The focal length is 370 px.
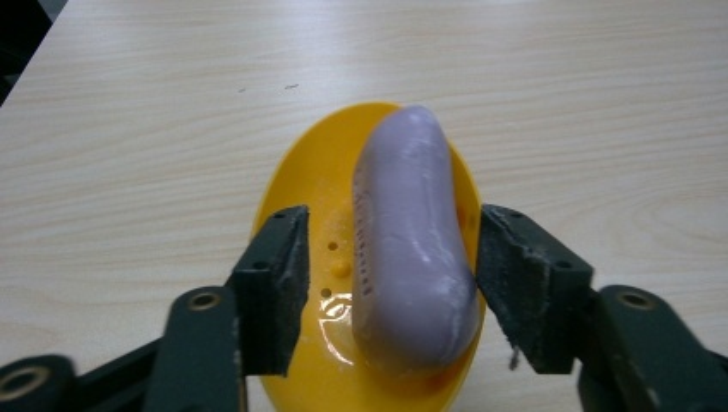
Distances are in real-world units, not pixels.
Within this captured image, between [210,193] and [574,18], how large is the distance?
0.320 meters

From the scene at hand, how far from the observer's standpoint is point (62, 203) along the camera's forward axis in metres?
0.193

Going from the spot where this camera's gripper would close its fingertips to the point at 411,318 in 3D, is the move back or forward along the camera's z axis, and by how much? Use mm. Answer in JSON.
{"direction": "back", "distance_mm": 21}

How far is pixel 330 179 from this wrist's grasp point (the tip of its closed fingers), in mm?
58

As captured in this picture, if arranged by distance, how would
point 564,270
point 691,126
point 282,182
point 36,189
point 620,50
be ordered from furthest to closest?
point 620,50, point 691,126, point 36,189, point 282,182, point 564,270

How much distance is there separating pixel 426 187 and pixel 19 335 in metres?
0.177

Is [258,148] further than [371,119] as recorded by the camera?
Yes

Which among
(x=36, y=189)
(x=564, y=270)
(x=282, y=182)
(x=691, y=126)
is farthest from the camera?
(x=691, y=126)

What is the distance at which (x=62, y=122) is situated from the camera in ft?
0.748

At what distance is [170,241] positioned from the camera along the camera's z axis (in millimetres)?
181

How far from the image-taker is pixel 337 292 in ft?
0.482

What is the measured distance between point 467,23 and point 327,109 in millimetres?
154

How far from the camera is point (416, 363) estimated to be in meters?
0.095

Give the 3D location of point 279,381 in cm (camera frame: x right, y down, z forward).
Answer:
(-2.6, 5.3, 11.3)

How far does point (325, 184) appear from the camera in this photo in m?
0.162

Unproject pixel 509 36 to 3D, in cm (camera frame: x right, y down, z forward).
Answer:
(11.4, -13.3, 29.2)

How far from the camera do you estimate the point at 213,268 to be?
0.173m

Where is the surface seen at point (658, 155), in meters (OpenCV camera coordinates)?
(0.175, -0.030, 0.220)

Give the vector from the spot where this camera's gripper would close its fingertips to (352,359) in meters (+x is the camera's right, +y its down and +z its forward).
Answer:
(-0.013, 0.043, 0.010)

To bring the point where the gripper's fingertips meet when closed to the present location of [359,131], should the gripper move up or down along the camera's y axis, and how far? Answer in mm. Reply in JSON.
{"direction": "up", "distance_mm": 40}

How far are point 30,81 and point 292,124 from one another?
187 mm

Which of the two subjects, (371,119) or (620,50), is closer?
(371,119)

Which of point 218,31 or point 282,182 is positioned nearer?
point 282,182

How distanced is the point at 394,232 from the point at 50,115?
0.816 ft

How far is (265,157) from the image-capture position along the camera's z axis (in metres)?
0.213

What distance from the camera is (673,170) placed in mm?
213

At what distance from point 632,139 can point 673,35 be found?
0.146m
